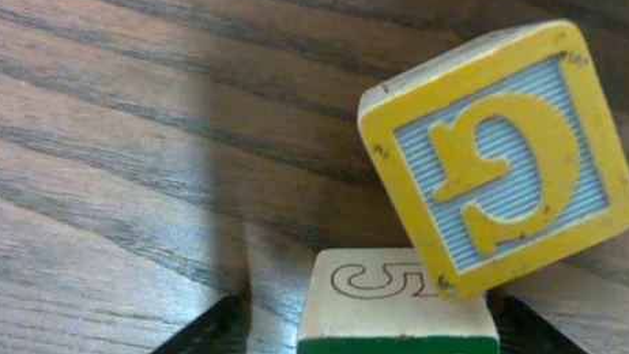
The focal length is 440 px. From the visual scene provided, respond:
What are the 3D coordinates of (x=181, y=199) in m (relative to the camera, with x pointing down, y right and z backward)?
(0.005, -0.027, -0.095)

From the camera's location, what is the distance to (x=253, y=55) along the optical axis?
8.5cm

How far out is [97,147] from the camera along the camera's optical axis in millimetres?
94

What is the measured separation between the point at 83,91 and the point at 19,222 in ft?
0.107

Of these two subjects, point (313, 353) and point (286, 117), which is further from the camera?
point (286, 117)

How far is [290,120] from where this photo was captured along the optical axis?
0.288 ft

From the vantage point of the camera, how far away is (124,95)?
3.56 inches

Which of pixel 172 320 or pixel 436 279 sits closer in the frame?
pixel 436 279

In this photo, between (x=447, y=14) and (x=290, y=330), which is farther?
(x=290, y=330)

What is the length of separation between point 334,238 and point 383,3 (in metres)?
0.048

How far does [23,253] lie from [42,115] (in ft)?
0.103

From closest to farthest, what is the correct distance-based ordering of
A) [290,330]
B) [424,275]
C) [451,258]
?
[451,258]
[424,275]
[290,330]

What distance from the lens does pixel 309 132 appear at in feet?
0.289

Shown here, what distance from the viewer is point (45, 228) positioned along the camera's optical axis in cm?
10.0

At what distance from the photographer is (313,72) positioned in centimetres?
8.5

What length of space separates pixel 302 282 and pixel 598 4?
80 mm

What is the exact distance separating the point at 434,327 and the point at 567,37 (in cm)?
4.4

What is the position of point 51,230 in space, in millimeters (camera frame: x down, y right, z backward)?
(11, -55, -100)

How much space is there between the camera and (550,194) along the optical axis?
55 millimetres

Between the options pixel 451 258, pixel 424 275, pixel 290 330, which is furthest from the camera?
pixel 290 330

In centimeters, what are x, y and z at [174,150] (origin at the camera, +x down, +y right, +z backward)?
(-0.5, -2.8, -9.2)

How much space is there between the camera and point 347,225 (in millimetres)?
92

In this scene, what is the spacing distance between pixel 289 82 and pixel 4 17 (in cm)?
5.5
